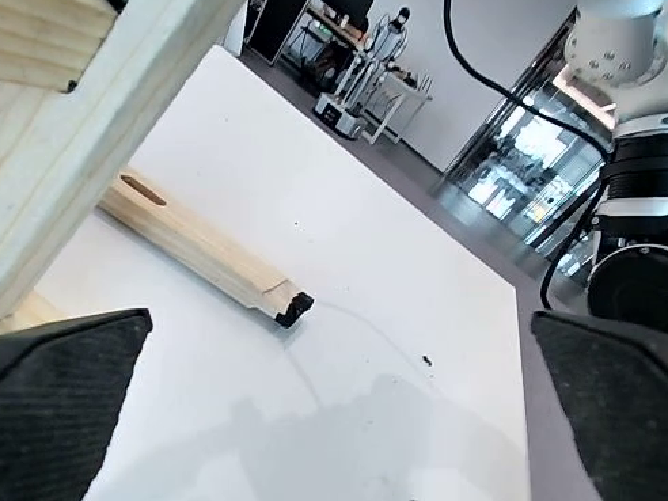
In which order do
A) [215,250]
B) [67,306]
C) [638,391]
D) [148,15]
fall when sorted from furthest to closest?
[215,250]
[67,306]
[148,15]
[638,391]

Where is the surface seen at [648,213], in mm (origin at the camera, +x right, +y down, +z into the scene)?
(205, -23, 273)

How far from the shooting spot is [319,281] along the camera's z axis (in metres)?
0.359

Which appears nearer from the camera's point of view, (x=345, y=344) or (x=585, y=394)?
(x=585, y=394)

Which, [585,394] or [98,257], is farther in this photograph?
[98,257]

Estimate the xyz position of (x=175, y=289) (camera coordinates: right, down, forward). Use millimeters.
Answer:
(-97, 25, 253)

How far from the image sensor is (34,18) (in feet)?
0.308

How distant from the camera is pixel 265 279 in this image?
10.82 inches

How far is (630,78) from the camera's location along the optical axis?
271mm

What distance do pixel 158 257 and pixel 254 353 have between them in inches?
3.51

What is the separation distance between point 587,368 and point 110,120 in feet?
0.425

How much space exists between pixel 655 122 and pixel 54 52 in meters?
0.323

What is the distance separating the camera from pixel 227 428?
199mm

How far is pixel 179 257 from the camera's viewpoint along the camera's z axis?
0.267 metres

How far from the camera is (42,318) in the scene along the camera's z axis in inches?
6.50

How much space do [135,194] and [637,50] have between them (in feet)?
1.045

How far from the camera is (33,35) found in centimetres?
9.6

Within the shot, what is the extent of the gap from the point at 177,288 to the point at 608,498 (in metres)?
0.238

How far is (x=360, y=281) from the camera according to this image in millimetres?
405

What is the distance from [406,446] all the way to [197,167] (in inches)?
11.91

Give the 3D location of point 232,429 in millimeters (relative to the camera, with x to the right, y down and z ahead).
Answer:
(-51, 91, 200)

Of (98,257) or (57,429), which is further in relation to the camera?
(98,257)

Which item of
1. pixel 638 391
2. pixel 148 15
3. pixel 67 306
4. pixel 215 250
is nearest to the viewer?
pixel 638 391
